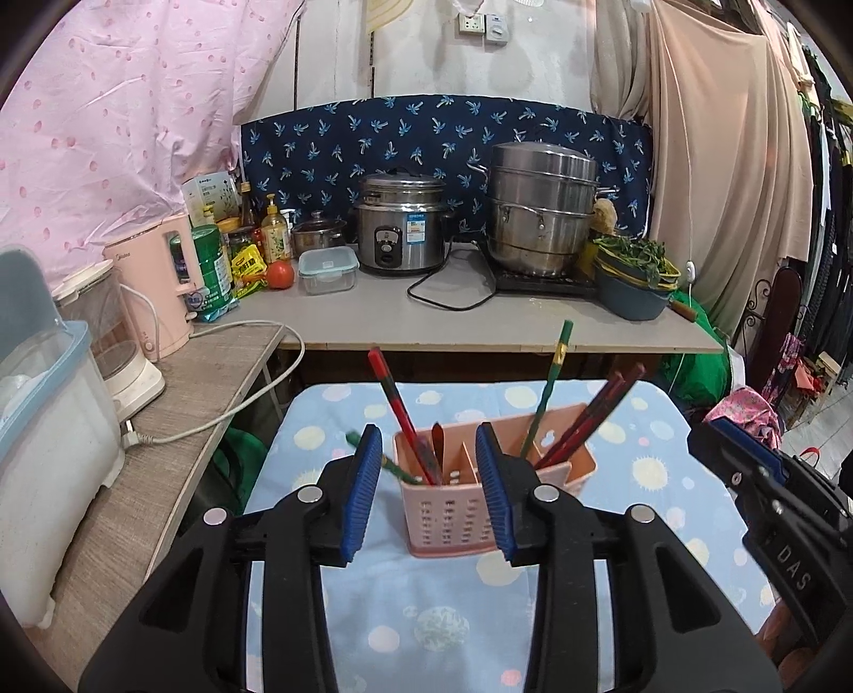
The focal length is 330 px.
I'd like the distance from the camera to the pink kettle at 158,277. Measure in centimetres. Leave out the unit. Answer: 43.0
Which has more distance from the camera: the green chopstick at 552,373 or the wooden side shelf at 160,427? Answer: wooden side shelf
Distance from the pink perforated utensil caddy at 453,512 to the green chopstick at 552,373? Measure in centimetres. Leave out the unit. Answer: 14.5
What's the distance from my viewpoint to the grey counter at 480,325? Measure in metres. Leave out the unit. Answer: 0.644
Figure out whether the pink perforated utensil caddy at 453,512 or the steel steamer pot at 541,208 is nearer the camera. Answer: pink perforated utensil caddy
